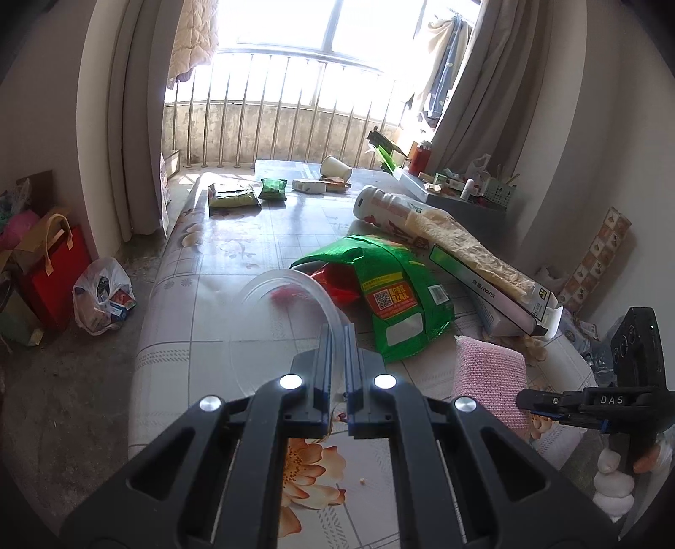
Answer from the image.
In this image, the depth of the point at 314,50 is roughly 1618 millimetres.
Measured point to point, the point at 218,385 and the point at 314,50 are 2437 millimetres apart.
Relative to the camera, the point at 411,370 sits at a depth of 243 millimetres.
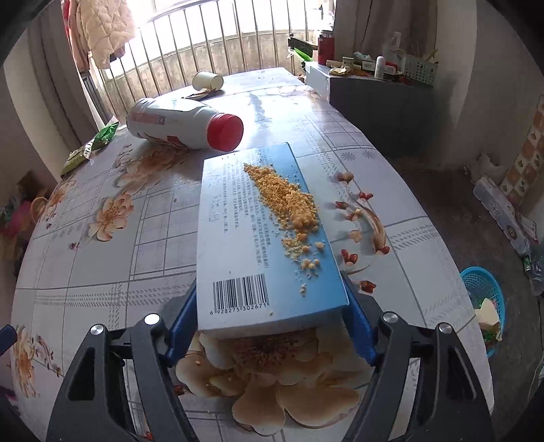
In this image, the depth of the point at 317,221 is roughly 110 millimetres.
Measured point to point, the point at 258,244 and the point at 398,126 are 1036 millimetres apart.
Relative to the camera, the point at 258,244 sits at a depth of 107 millimetres.
